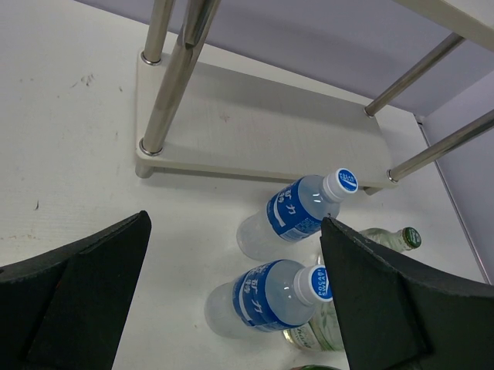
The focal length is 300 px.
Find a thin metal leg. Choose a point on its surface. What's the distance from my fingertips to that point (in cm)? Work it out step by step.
Where the fingertips would meet: pixel (233, 222), depth ≈ 14.9 cm
Thin metal leg: pixel (201, 11), depth ≈ 22.7 cm
Forward = object depth - fingertip depth = 22.7 - 14.9 = 7.8 cm
Right of the fingertips ≈ -2.7 cm
Down from the fingertips ≈ -15.1 cm
Total distance = √(forward² + right² + down²) = √(7.8² + (-2.7)² + (-15.1)²) = 17.2 cm
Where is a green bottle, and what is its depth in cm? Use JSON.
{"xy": [319, 335], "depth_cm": 35.5}
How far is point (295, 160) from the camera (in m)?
0.49
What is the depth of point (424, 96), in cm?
85.9
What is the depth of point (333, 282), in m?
0.13
